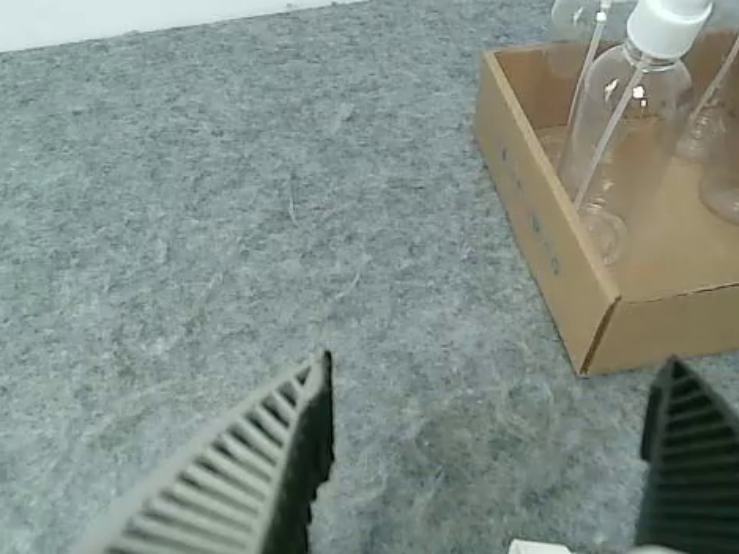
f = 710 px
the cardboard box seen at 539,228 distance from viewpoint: 12.3 inches
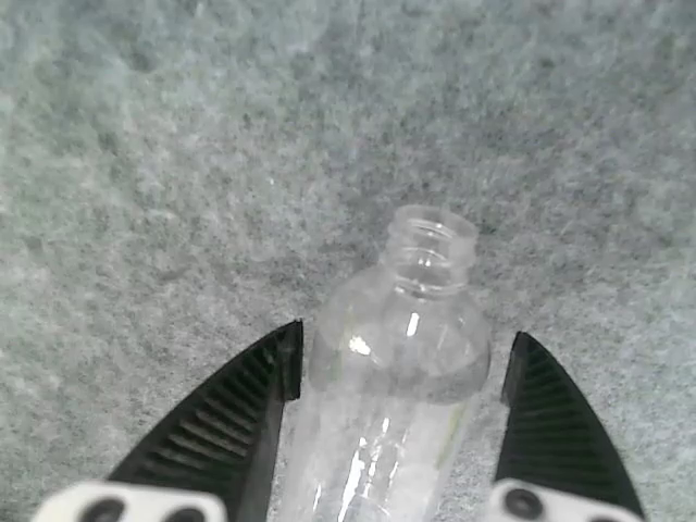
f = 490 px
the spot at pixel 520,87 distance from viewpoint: 4.4 inches
